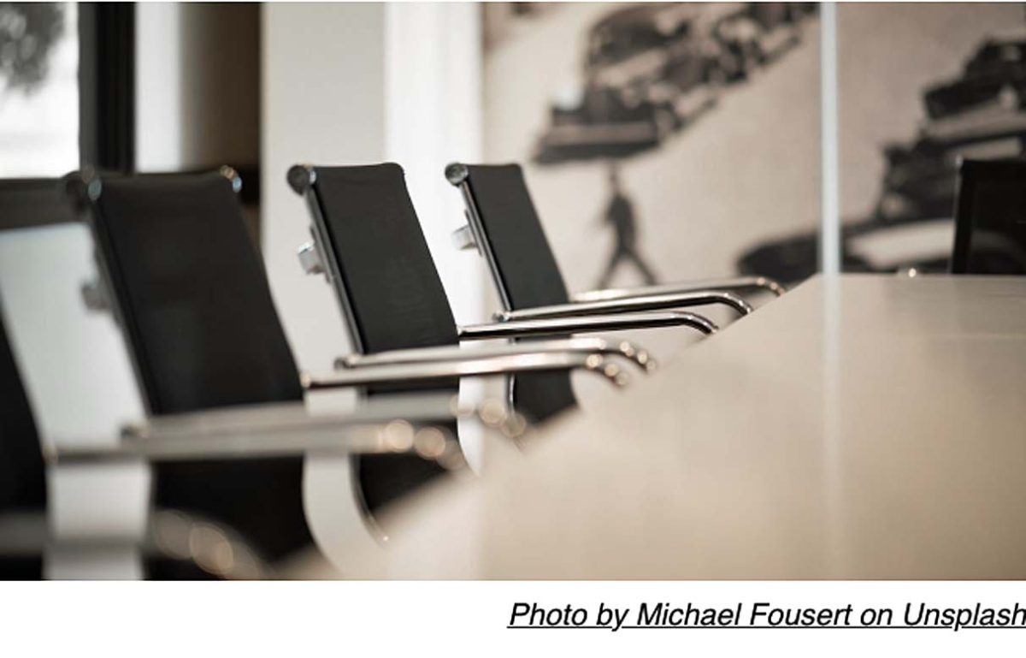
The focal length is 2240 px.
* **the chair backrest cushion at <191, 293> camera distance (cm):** 358
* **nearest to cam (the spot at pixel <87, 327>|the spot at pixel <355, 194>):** spot at pixel <87, 327>
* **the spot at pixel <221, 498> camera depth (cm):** 343
